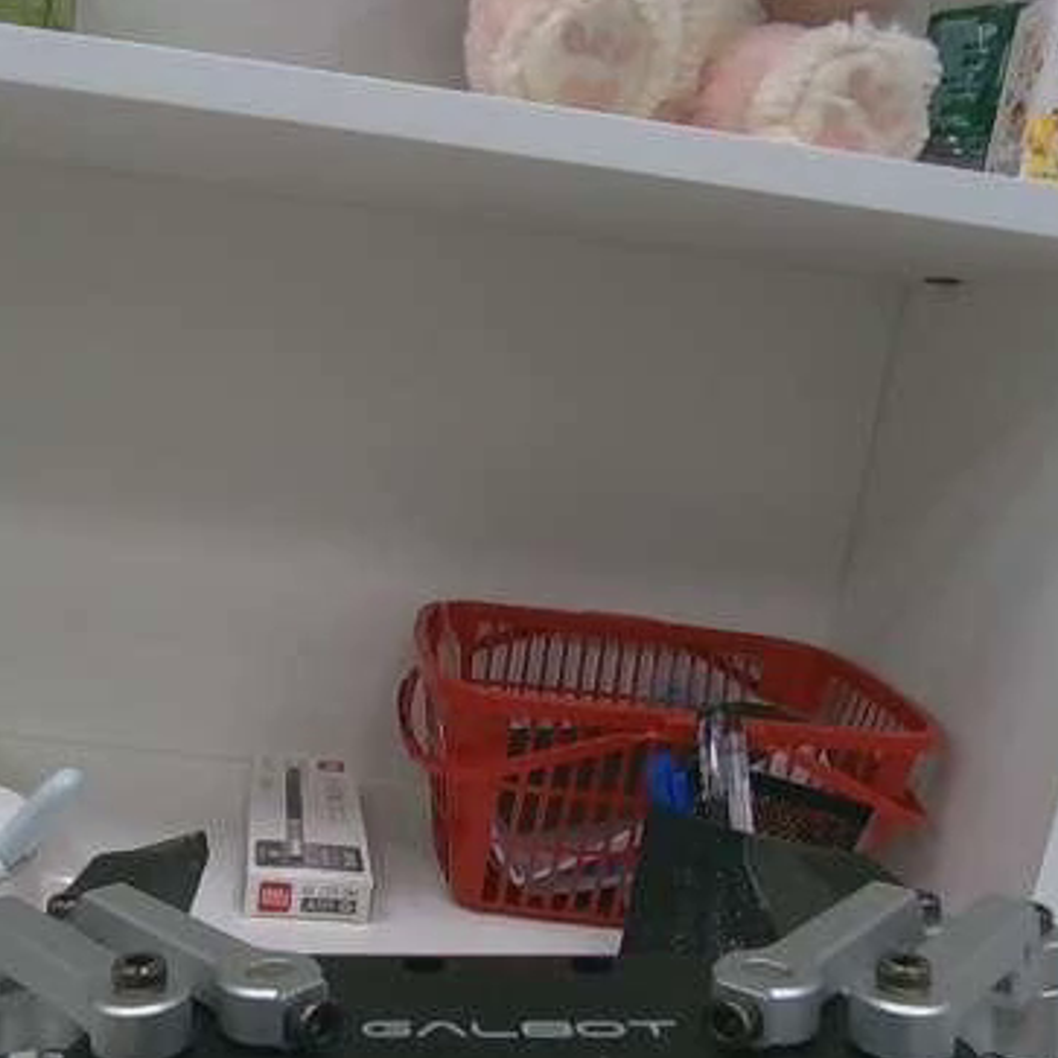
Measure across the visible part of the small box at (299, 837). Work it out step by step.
Real size ≈ 5.4 cm
Edge pixels: (249, 835), (366, 841)
Apparent size = √((366 - 249)² + (841 - 835)²) = 117 px
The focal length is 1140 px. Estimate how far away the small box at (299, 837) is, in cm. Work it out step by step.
Distance from the camera = focal length · real size / apparent size = 1140 · 5.4 / 117 = 52.6 cm
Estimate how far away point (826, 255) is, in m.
0.536
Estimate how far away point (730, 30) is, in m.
0.468
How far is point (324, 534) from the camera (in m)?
0.632
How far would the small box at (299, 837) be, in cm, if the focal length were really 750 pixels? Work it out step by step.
Distance from the camera = focal length · real size / apparent size = 750 · 5.4 / 117 = 34.6 cm
